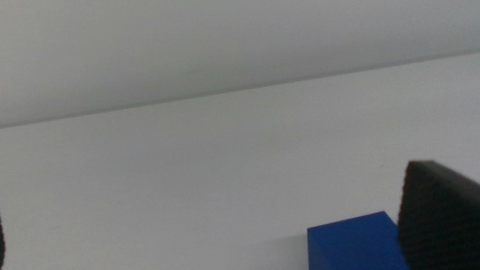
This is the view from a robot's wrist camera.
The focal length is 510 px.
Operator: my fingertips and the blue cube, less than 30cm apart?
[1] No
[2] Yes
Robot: [2] Yes
